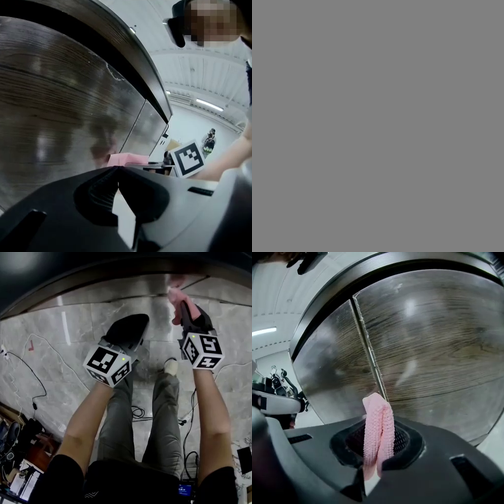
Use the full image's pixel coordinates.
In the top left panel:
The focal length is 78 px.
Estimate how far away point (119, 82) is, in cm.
13.3
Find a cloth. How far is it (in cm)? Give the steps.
Pixel: (127, 159)
Edge pixels: (108, 160), (148, 158)
Span in pixels = √((148 - 108)² + (160 - 158)²) = 40 px
Real span ≈ 11.4 cm
Depth = focal length · real span / span in pixels = 78 · 11.4 / 40 = 22.2 cm
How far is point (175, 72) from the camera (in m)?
2.037
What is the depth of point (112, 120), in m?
0.163
